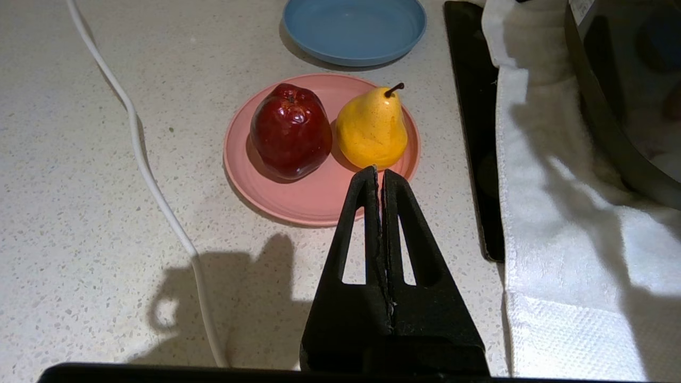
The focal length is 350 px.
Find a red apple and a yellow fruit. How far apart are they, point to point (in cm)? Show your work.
Red apple: at (291, 139), depth: about 29.1 cm
Yellow fruit: at (370, 123), depth: about 30.7 cm
Difference across the image: about 6.9 cm
Depth difference = 30.7 - 29.1 = 1.6 cm
Distance = sqrt(difference across the image^2 + depth difference^2) = sqrt(6.9^2 + 1.6^2) = 7.1 cm
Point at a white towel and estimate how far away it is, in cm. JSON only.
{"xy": [592, 237], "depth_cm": 32.1}
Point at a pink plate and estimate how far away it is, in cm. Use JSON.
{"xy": [304, 201], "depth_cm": 33.6}
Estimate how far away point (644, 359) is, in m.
0.271
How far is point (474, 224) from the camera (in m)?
0.339
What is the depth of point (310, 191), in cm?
34.2
